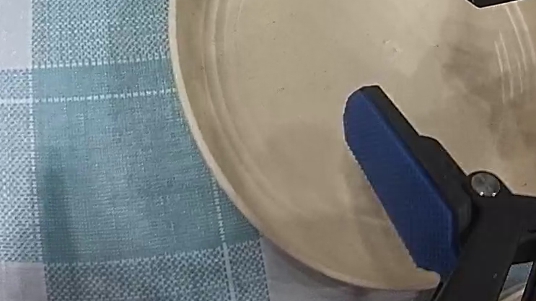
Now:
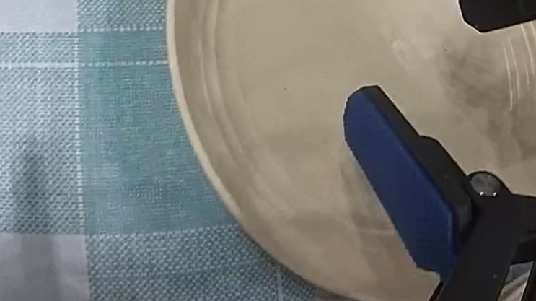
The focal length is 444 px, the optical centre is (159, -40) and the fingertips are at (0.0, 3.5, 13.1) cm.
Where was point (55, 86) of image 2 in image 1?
[11, 122]
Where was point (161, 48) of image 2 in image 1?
[119, 81]
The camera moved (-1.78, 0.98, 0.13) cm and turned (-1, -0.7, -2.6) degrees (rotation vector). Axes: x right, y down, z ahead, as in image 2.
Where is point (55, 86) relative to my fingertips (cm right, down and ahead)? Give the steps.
In image 1: (11, 122)
Lens distortion: too large to triangulate
Depth by eye ~ 14.7 cm
Right of the camera ~ -3.6 cm
Down from the camera ~ 4.4 cm
From the fingertips = (right, down, depth) - fingertips = (-3.6, 4.4, 14.7) - (0.0, 3.5, 13.1) = (-3.6, 0.9, 1.6) cm
Would the fingertips close on that exact spot? maybe
